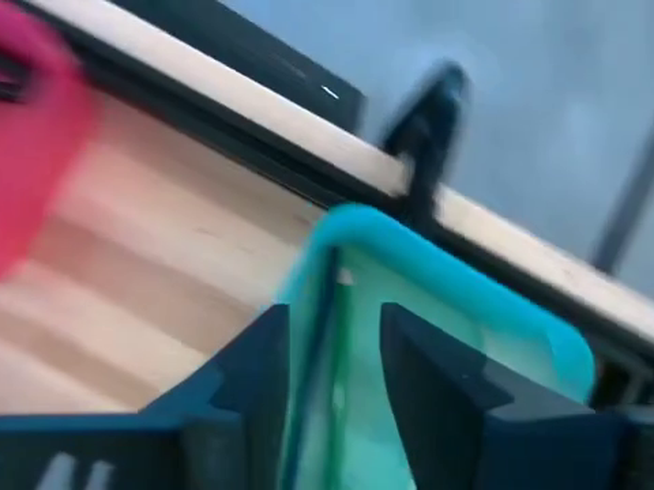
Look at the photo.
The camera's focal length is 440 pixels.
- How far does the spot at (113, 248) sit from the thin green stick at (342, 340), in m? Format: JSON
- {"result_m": 0.130}
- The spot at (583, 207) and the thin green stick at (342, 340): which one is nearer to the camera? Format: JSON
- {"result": "thin green stick at (342, 340)"}
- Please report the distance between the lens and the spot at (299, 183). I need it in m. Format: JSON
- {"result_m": 0.230}
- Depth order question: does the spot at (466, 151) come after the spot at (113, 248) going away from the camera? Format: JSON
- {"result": true}
